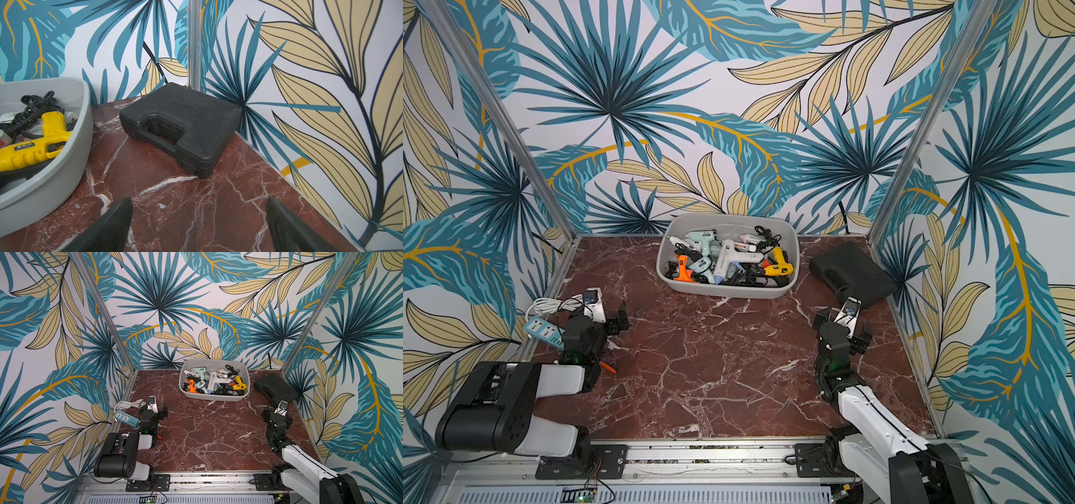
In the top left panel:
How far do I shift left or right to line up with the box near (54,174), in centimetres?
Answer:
Looks like 18.9 centimetres to the left.
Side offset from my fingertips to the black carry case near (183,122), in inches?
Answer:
Estimate: 1.3 inches to the left.
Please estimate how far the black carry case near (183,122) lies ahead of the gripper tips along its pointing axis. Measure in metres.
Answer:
0.199 metres.
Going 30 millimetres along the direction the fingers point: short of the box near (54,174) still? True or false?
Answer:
true
